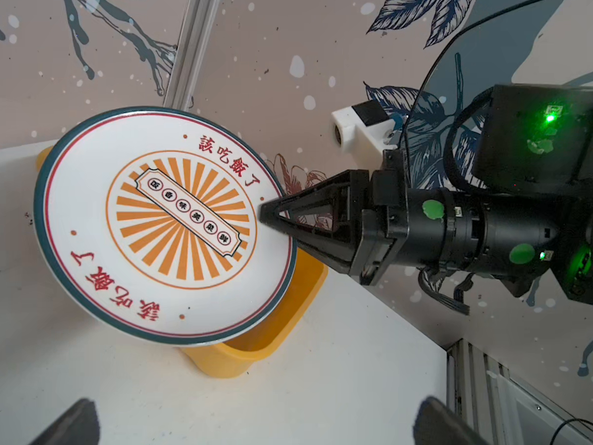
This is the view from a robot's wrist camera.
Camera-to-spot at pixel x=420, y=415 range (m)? 0.098 m
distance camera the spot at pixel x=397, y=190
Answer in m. 0.228 m
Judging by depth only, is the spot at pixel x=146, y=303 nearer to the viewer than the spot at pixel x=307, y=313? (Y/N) Y
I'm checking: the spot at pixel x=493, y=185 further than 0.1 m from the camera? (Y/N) Y
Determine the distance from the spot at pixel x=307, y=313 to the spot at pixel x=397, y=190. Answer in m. 0.311 m
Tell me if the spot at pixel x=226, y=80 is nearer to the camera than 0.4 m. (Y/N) N
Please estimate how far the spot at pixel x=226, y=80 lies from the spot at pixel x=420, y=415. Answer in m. 0.667 m
